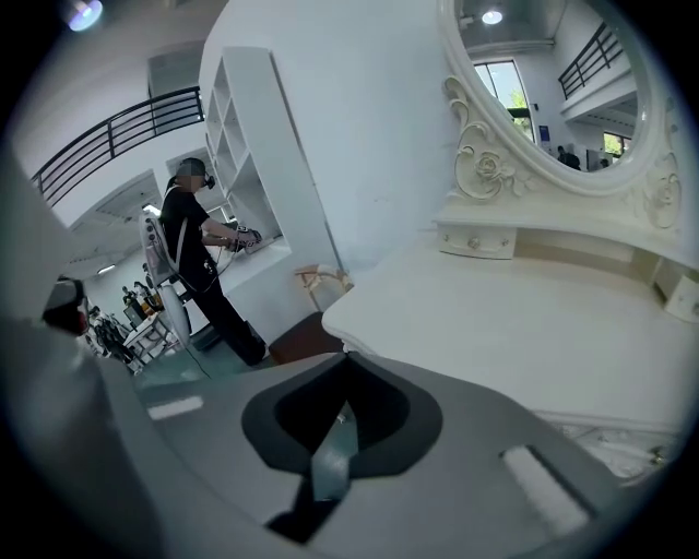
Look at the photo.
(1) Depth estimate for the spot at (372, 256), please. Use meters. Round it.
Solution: 0.84 meters
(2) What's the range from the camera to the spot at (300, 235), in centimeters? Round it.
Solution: 84 centimeters
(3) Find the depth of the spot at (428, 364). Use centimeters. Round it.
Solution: 19 centimeters
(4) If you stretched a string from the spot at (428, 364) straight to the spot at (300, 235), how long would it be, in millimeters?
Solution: 813 millimeters
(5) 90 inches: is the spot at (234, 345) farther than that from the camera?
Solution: nope
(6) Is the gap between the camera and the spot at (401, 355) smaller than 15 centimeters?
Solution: nope
